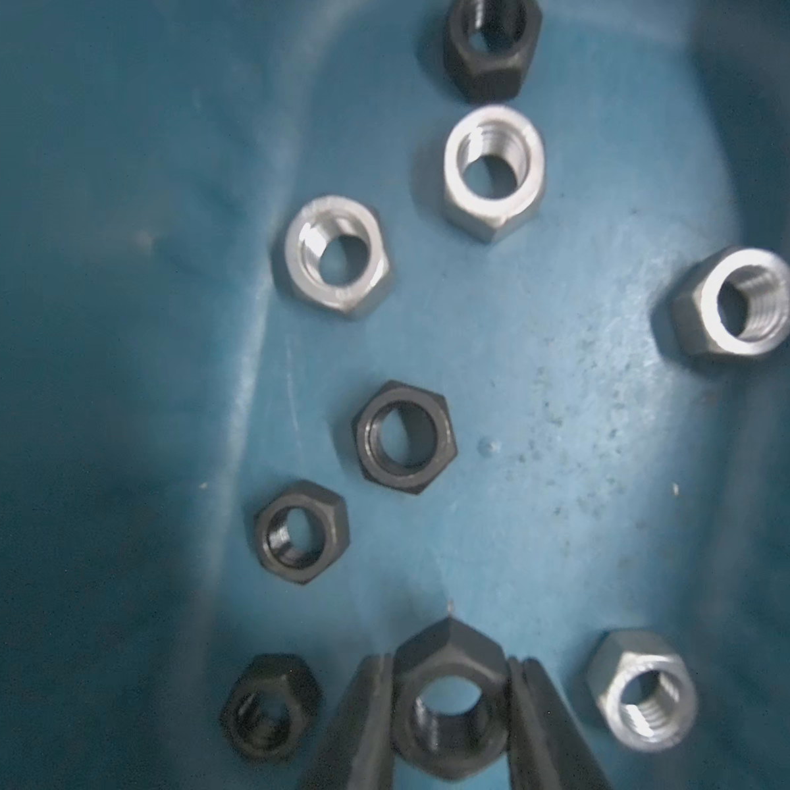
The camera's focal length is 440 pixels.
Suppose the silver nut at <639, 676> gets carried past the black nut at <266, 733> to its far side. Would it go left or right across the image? Left
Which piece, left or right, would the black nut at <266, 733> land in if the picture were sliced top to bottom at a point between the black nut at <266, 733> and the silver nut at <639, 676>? Left
